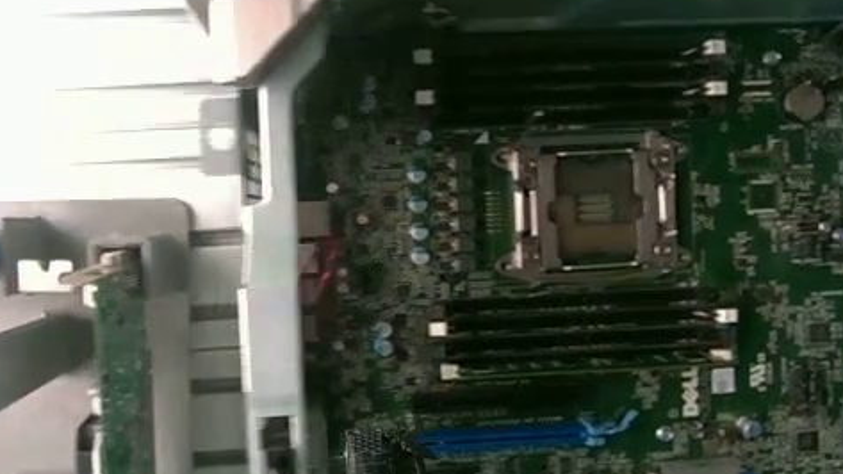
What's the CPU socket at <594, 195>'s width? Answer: 0.084m
